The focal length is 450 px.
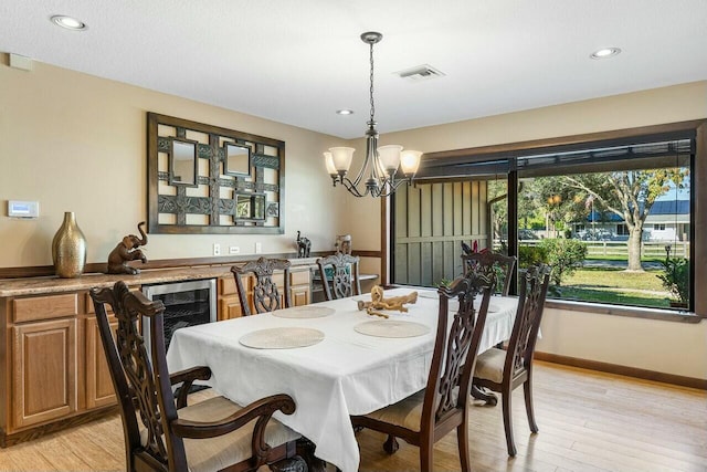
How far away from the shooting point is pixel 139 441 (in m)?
1.71

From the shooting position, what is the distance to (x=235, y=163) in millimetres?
4488

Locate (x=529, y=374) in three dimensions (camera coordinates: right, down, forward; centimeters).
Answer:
(109, 86, 280)

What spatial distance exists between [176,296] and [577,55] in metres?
3.34

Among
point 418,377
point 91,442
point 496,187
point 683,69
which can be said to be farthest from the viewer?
point 496,187

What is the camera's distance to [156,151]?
12.5 feet

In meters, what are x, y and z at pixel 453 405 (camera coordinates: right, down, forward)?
(0.46, 0.78, 2.08)

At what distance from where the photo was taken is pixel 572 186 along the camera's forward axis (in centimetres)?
441

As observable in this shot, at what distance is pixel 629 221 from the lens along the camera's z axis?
412 centimetres

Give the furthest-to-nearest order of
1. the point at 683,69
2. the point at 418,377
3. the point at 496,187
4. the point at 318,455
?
the point at 496,187, the point at 683,69, the point at 418,377, the point at 318,455

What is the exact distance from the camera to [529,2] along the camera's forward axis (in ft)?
7.80

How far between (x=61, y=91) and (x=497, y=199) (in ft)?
13.3

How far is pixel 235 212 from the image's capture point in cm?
446

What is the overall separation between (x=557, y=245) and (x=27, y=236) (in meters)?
4.52

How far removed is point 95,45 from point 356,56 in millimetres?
1689

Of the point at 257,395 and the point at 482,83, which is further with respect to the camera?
the point at 482,83

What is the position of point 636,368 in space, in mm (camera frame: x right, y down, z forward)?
(2433, 1138, 3881)

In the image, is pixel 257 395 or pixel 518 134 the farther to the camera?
pixel 518 134

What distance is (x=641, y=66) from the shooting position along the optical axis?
3262 millimetres

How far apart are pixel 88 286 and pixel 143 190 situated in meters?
1.14

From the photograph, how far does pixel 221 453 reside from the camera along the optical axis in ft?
5.30

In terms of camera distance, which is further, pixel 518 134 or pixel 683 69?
pixel 518 134

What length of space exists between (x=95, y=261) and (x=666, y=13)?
4080 mm
